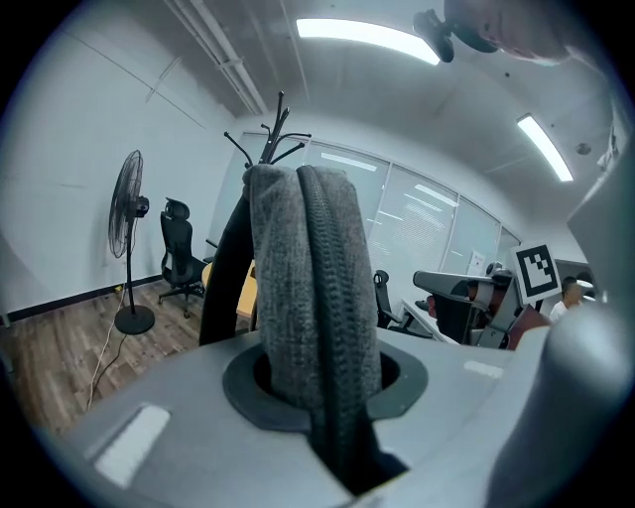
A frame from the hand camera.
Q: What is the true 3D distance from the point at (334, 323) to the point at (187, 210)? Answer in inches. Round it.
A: The distance is about 59 inches.
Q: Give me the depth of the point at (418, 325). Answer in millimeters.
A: I'd estimate 1545 millimeters.
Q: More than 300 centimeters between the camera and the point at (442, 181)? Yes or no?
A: No.
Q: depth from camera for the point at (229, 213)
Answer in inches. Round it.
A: That's 72 inches.
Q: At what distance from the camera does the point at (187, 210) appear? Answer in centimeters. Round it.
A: 100 centimeters.
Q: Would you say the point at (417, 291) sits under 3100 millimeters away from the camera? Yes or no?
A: Yes.
